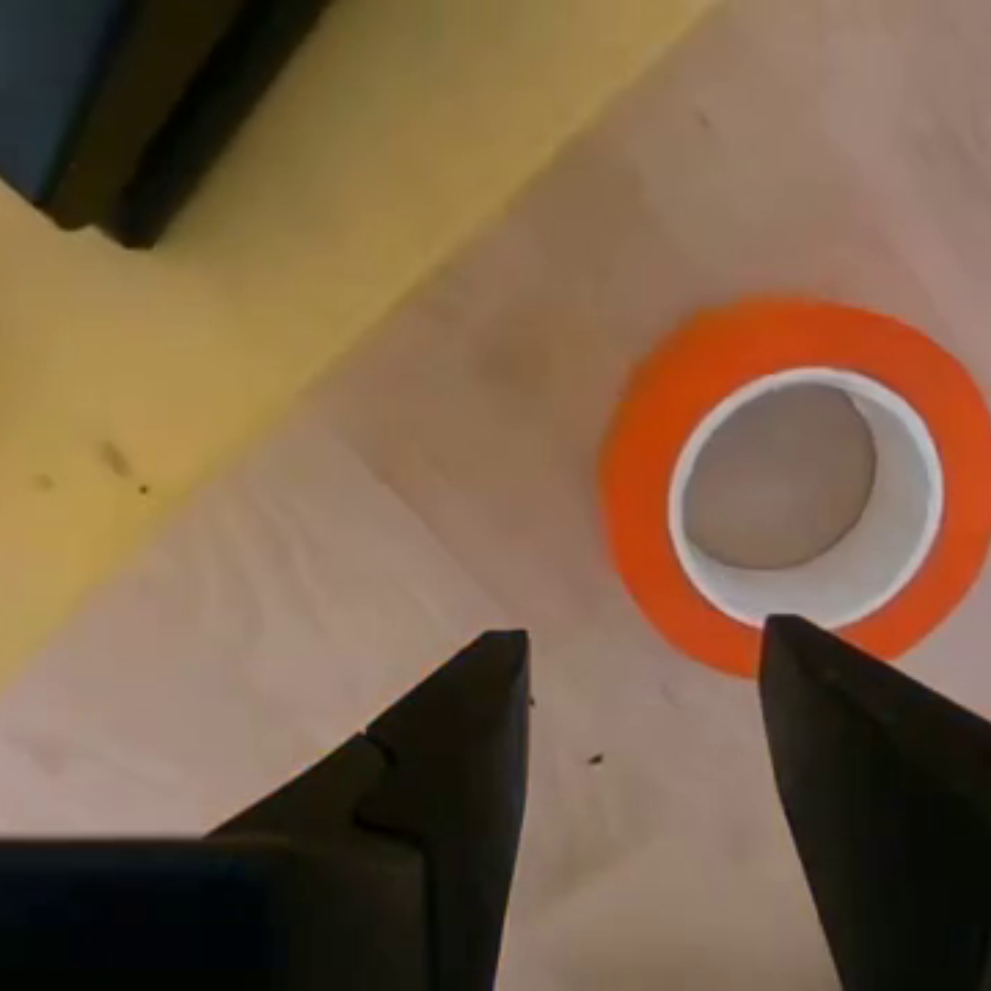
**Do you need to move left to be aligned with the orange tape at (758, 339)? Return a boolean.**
false

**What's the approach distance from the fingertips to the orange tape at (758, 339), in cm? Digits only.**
3.7

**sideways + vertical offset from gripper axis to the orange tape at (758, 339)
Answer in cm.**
2.0 to the right, then 3.1 up

